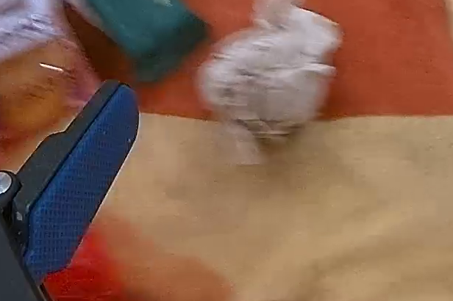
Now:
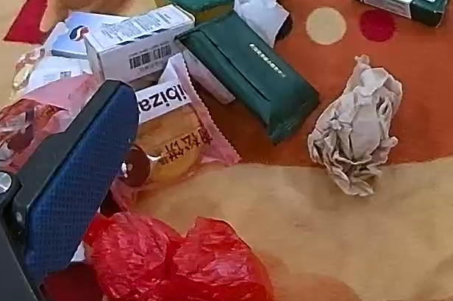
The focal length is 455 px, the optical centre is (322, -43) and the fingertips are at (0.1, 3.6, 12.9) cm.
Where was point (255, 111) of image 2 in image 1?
[119, 44]
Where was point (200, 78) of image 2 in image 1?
[77, 8]
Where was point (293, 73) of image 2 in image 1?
[178, 0]
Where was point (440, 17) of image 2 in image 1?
out of view
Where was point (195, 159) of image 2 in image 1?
[57, 103]
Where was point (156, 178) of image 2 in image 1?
[12, 124]
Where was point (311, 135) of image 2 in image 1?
[209, 84]
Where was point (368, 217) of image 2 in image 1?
[257, 185]
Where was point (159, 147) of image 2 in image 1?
[16, 87]
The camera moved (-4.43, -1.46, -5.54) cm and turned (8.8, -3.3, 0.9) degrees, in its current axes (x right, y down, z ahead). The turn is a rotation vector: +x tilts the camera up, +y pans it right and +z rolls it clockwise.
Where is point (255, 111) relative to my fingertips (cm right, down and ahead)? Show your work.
In image 1: (119, 44)
Lens distortion: too large to triangulate
Depth ~ 25.4 cm
Right of the camera ~ -3.9 cm
Down from the camera ~ 9.0 cm
Offset = (right, down, depth) - fingertips = (-3.9, 9.0, 25.4) - (0.1, 3.6, 12.9) = (-4.0, 5.4, 12.5) cm
Is that point where the fingertips would close? no
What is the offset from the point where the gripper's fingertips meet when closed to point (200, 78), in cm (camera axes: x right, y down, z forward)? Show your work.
In image 1: (77, 8)
Lens distortion: too large to triangulate
Depth ~ 27.7 cm
Right of the camera ~ -7.8 cm
Down from the camera ~ 7.8 cm
Offset = (right, down, depth) - fingertips = (-7.8, 7.8, 27.7) - (0.1, 3.6, 12.9) = (-7.9, 4.2, 14.8) cm
Is that point where the fingertips would close? no
